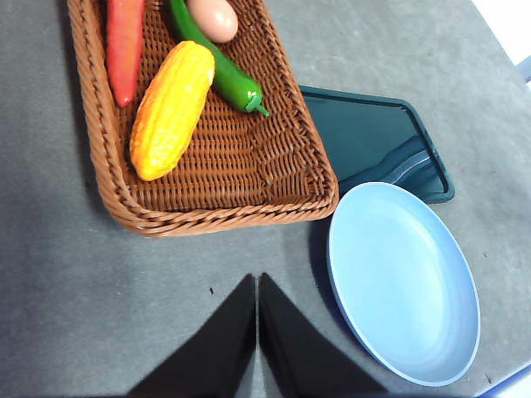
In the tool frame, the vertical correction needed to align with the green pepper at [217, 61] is 5 centimeters up.
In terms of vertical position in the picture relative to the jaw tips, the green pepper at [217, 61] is further up.
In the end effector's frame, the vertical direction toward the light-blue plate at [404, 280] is down.
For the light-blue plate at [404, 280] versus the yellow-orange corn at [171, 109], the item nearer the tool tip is the yellow-orange corn.
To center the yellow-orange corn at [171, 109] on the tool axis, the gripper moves 7 centimeters to the left and 2 centimeters up.
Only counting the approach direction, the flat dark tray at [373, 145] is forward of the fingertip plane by 39 centimeters.
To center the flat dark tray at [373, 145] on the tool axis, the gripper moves 15 centimeters to the right and 6 centimeters down.
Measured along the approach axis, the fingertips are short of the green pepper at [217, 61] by 30 centimeters.
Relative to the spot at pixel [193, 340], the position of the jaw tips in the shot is higher.
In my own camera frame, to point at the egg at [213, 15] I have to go up.
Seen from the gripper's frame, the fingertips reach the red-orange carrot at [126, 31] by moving 11 centimeters to the left, 8 centimeters up and 25 centimeters forward.
